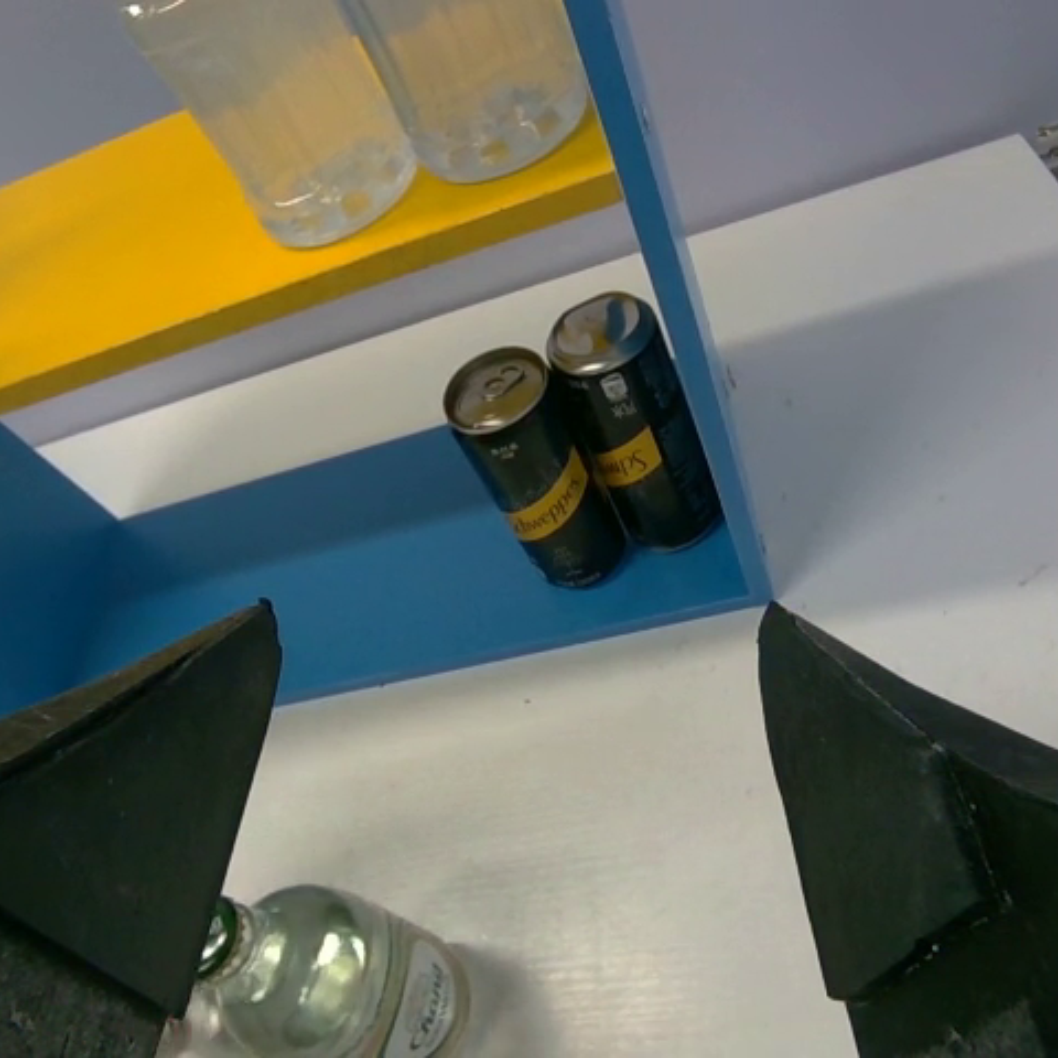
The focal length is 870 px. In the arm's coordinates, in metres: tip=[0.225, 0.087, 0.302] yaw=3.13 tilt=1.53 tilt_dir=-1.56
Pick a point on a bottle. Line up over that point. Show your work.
Bottle: at (309, 970)
Going straight down, the gripper lands at: (780, 961)
Offset right in the picture ≈ -0.154 m
Offset up in the picture ≈ -0.016 m
Picture right, in the arm's axes = (cos(yaw), sin(yaw)) = (cos(3.13), sin(3.13)) = (-1.000, 0.012)
Picture up, in the arm's axes = (-sin(yaw), cos(yaw)) = (-0.012, -1.000)
Move = offset right × picture right + offset up × picture up = -0.154 × (-1.000, 0.012) + (-0.016) × (-0.012, -1.000) = (0.154, 0.014) m
Target = tip + move = (0.225, 0.087) + (0.154, 0.014) = (0.379, 0.101) m
Length of the move = √(0.154² + 0.014²) = 0.155 m
Lined up already (within 0.02 m)? 0.155 ≥ 0.02, so no
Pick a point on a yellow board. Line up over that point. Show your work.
Yellow board: at (122, 258)
Going straight down, the gripper lands at: (780, 961)
Offset right in the picture ≈ -0.199 m
Offset up in the picture ≈ 0.235 m
Picture right, in the arm's axes = (cos(yaw), sin(yaw)) = (cos(3.13), sin(3.13)) = (-1.000, 0.012)
Picture up, in the arm's axes = (-sin(yaw), cos(yaw)) = (-0.012, -1.000)
Move = offset right × picture right + offset up × picture up = -0.199 × (-1.000, 0.012) + 0.235 × (-0.012, -1.000) = (0.196, -0.237) m
Target = tip + move = (0.225, 0.087) + (0.196, -0.237) = (0.421, -0.150) m
Length of the move = √(0.196² + (-0.237)²) = 0.308 m
Lined up already (within 0.02 m)? 0.308 ≥ 0.02, so no
